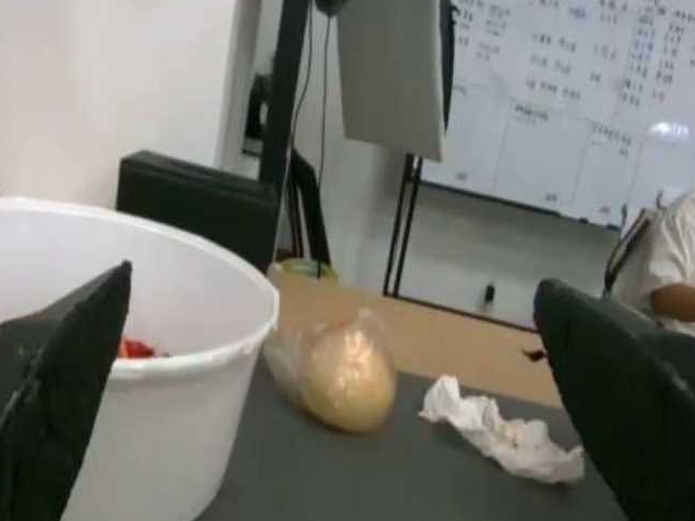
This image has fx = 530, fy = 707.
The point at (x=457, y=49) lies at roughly 285.5 centimeters from the camera.
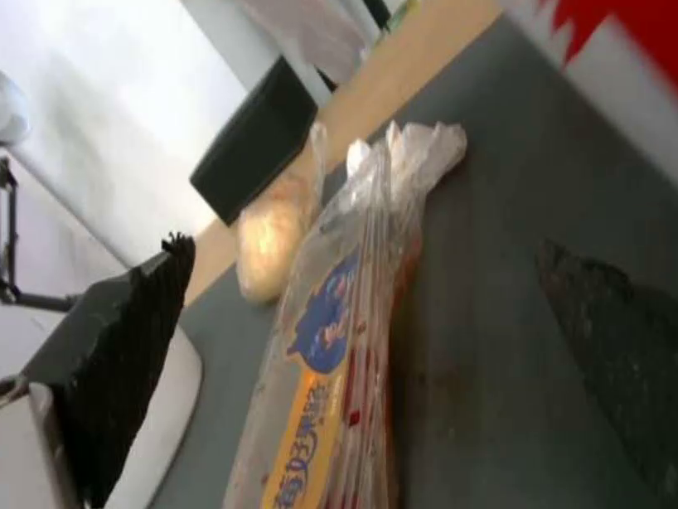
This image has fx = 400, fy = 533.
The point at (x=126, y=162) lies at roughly 87.4 centimeters from the camera.
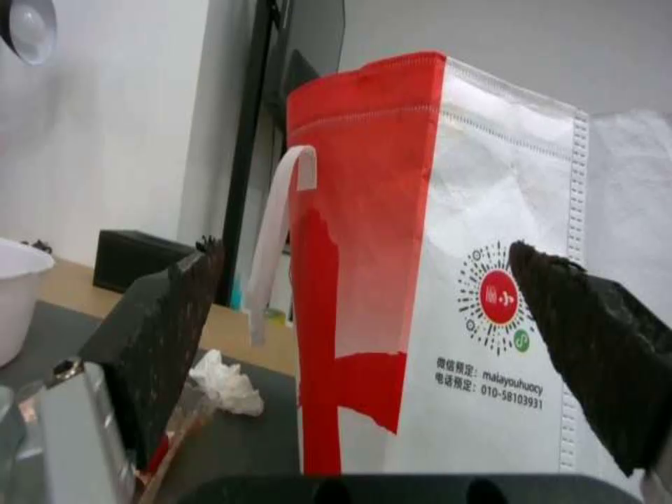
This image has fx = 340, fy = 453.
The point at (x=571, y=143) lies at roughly 20.4 centimeters from the camera.
